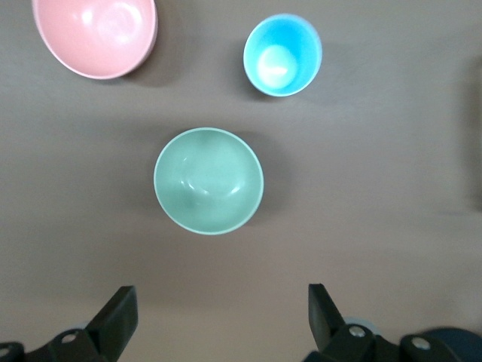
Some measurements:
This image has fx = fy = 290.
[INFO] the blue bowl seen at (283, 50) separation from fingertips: 30 cm
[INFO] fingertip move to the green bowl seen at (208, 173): left 4 cm, up 4 cm, forward 25 cm
